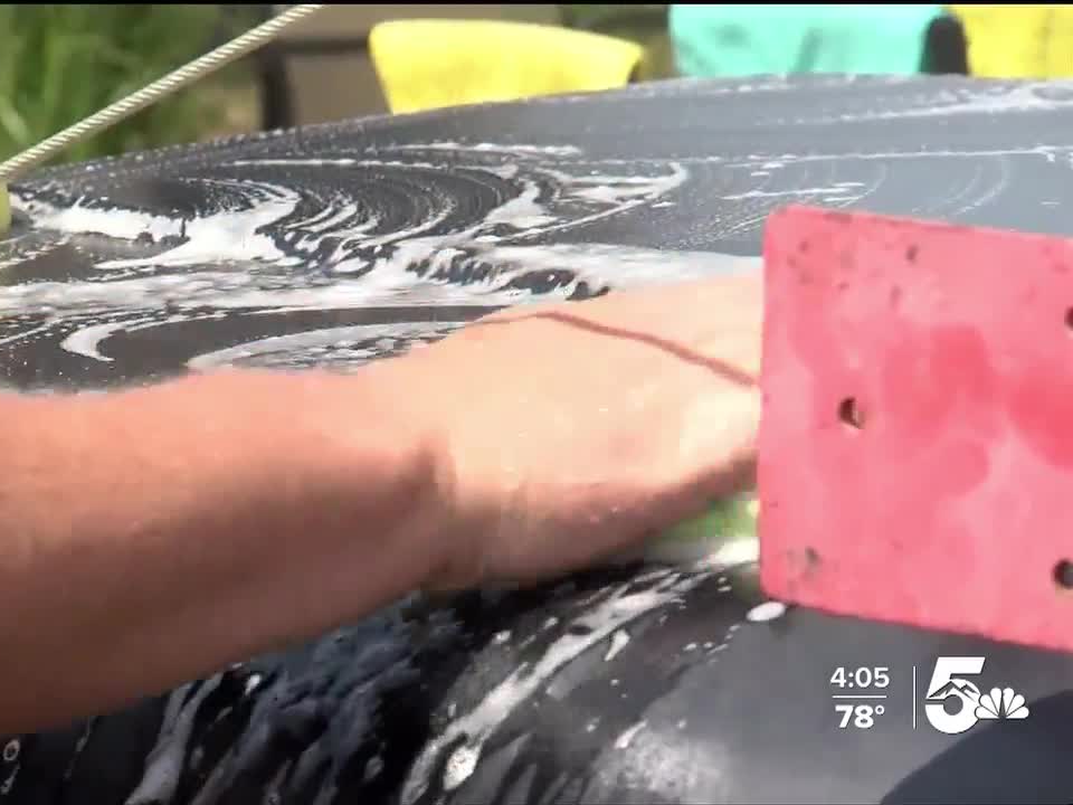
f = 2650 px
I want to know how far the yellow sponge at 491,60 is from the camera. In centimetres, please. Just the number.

169.4

